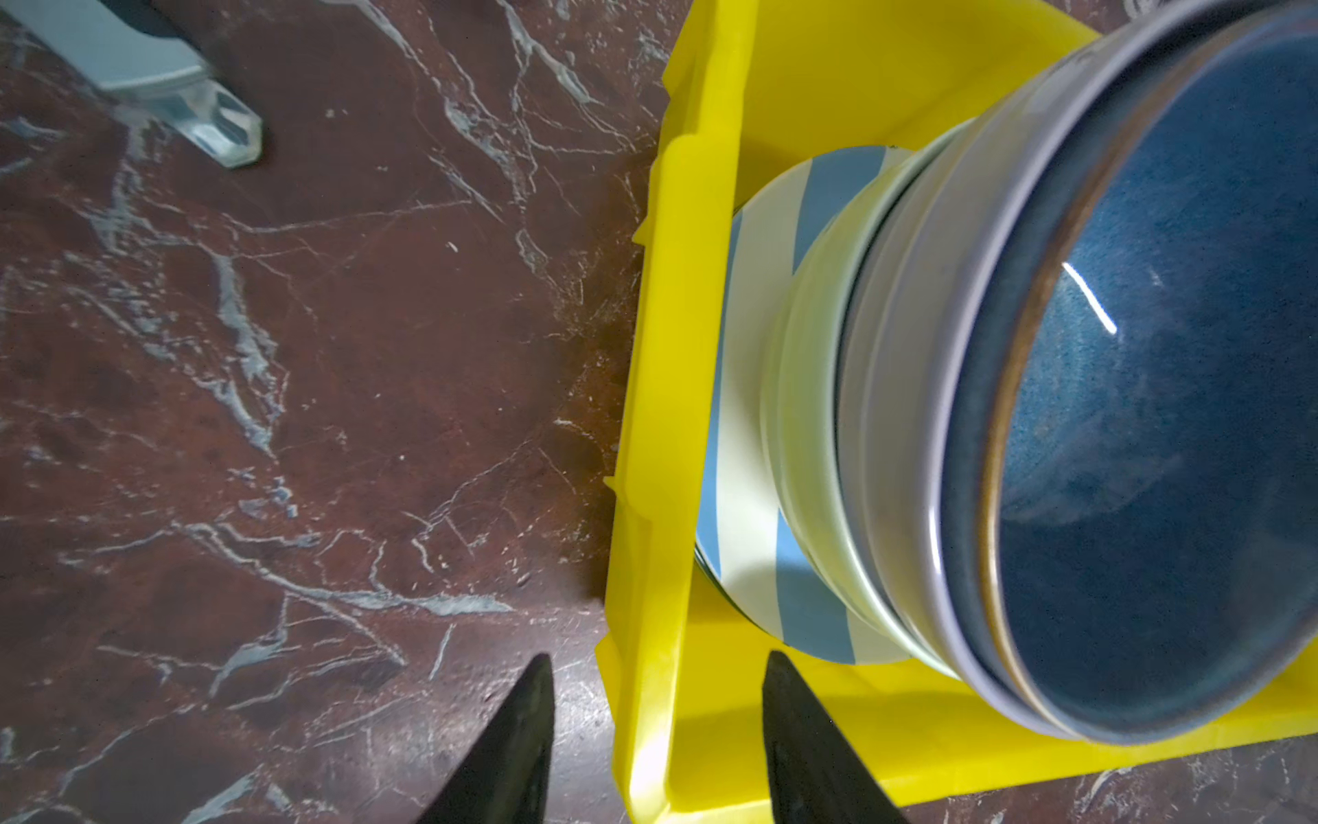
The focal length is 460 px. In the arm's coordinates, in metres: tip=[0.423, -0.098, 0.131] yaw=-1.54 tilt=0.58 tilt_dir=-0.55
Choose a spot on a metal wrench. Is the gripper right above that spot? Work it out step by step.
Metal wrench: pixel (178, 108)
Spot straight below the gripper: (626, 635)
Offset right in the picture ~ -0.128 m
Offset up in the picture ~ 0.146 m
Picture right, in the arm's axes = (cos(yaw), sin(yaw)) = (cos(-1.54), sin(-1.54)) = (0.031, -1.000)
Picture up, in the arm's axes = (-sin(yaw), cos(yaw)) = (1.000, 0.031)
Move = offset right * picture right + offset up * picture up = -0.128 * (0.031, -1.000) + 0.146 * (1.000, 0.031) = (0.142, 0.133) m
Goal = tip + move = (0.423, -0.098) + (0.142, 0.133) = (0.565, 0.035) m
Distance to move = sqrt(0.142**2 + 0.133**2) = 0.195 m
Lined up (within 0.02 m)? 0.195 >= 0.02, so no
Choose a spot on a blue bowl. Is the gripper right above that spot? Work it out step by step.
Blue bowl: pixel (1154, 399)
Spot straight below the gripper: (626, 635)
Offset right in the picture ~ 0.167 m
Offset up in the picture ~ 0.055 m
Picture right, in the arm's axes = (cos(yaw), sin(yaw)) = (cos(-1.54), sin(-1.54)) = (0.031, -1.000)
Picture up, in the arm's axes = (-sin(yaw), cos(yaw)) = (1.000, 0.031)
Move = offset right * picture right + offset up * picture up = 0.167 * (0.031, -1.000) + 0.055 * (1.000, 0.031) = (0.060, -0.165) m
Goal = tip + move = (0.423, -0.098) + (0.060, -0.165) = (0.483, -0.263) m
Distance to move = sqrt(0.060**2 + (-0.165)**2) = 0.176 m
Lined up (within 0.02 m)? 0.176 >= 0.02, so no
